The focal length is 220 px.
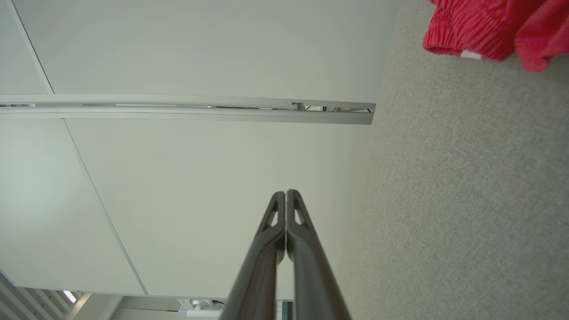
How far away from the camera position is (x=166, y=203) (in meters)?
0.837

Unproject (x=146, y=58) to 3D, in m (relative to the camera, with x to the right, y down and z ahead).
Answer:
(-0.411, -0.353, 0.647)

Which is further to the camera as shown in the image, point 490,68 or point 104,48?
point 104,48

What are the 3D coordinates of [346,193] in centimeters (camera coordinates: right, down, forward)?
(22.6, 6.1, 79.5)

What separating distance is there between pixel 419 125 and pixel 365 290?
0.265m

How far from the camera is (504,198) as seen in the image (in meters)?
0.135

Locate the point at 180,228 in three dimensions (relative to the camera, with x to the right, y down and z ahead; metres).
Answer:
(-0.421, 0.209, 0.888)

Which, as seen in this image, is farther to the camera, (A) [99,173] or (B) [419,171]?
(A) [99,173]

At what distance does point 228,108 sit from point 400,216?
60.0 cm

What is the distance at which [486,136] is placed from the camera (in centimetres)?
14.9

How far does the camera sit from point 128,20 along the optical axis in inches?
23.86

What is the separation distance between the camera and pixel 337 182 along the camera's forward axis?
30.63 inches

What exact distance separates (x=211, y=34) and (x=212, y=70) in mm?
95

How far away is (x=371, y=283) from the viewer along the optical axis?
319 mm

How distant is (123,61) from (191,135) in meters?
0.290

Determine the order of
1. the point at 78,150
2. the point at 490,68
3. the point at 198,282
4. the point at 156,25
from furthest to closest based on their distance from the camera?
1. the point at 198,282
2. the point at 78,150
3. the point at 156,25
4. the point at 490,68

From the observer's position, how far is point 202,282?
1.031 metres

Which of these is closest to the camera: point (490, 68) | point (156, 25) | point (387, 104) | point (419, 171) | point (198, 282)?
point (490, 68)

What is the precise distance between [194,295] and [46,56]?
108.3cm

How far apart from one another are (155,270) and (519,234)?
3.991 ft

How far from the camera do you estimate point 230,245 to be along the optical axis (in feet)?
3.021

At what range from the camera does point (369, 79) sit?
0.630 metres

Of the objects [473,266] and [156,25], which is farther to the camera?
[156,25]
